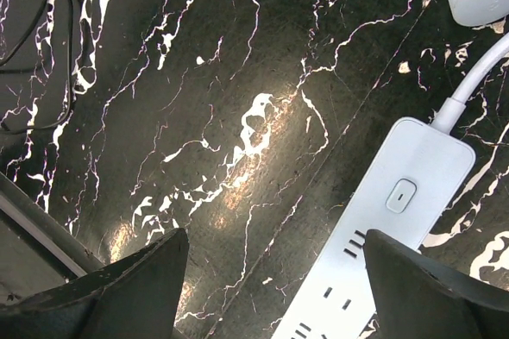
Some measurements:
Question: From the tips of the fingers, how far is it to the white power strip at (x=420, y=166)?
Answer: ~8.4 centimeters

